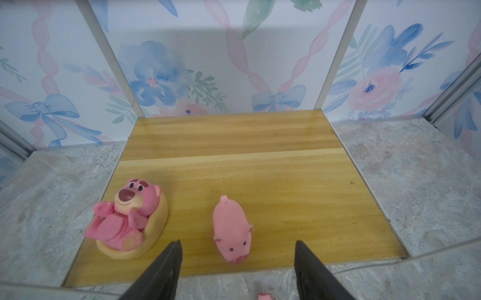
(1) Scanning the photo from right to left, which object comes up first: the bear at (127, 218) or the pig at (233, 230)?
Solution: the pig
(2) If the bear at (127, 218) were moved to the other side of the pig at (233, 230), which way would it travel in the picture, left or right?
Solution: right
